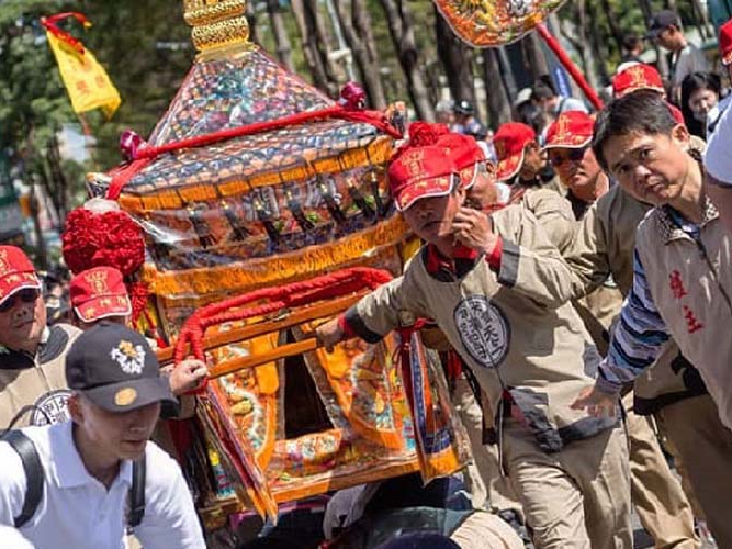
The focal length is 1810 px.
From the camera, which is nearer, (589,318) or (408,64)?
(589,318)

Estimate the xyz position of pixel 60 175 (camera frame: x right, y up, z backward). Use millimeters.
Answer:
(-7926, 2581, -47249)

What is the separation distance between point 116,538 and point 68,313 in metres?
7.29

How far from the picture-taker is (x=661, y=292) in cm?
533

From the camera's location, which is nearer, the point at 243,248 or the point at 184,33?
the point at 243,248

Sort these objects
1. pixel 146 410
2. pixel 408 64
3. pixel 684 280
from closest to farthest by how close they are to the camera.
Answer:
pixel 146 410
pixel 684 280
pixel 408 64

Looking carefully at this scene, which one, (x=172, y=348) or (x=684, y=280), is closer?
(x=684, y=280)

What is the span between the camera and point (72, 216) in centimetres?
728

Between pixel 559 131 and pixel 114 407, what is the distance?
3.96 m

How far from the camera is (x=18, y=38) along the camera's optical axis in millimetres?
40839

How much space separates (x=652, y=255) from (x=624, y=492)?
5.15 feet

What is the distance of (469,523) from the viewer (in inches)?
258

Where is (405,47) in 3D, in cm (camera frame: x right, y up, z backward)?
(52, 298, -2382)

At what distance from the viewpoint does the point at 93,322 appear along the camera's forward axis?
6915 millimetres

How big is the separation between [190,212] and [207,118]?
688mm

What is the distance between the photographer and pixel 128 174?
7.55 meters

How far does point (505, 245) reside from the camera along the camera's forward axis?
617cm

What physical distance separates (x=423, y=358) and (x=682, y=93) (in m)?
4.06

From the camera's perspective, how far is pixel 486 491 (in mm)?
8950

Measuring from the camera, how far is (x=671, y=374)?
6.45m

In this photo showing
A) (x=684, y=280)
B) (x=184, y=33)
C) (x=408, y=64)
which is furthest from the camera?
(x=184, y=33)

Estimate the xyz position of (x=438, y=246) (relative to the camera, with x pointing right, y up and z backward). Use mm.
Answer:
(255, 98, -6367)

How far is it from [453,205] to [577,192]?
5.75 ft
